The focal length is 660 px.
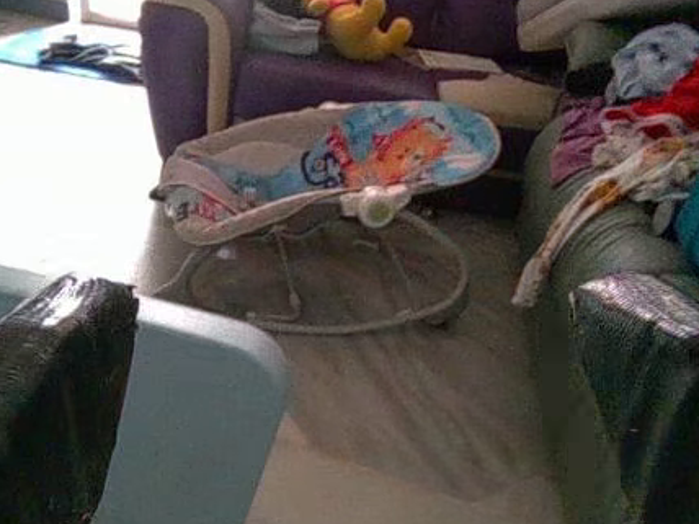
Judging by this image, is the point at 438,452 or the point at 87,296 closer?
the point at 87,296

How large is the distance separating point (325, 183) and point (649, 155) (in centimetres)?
63.8

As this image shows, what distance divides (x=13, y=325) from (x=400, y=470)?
107.5 cm

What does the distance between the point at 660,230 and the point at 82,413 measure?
3.260ft

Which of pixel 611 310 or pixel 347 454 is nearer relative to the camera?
pixel 611 310

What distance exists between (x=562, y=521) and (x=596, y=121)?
665 mm

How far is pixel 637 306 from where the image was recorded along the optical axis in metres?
0.090

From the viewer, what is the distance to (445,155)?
132.3cm

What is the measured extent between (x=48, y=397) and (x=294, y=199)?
1.112m

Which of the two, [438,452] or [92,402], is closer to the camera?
[92,402]

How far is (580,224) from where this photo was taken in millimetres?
1051

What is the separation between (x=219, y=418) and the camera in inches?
14.02

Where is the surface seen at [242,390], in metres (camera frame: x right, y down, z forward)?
(-0.057, 0.068, 0.349)

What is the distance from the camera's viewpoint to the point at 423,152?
4.471ft

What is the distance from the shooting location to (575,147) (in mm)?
1169

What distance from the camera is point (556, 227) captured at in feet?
3.605

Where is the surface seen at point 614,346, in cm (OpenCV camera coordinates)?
(3.6, 1.2, 9.3)

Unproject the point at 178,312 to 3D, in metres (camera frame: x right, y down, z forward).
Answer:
(-0.095, 0.028, 0.361)

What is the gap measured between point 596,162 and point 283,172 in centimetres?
64.3

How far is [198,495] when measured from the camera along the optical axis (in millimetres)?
382

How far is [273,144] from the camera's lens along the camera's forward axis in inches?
56.74
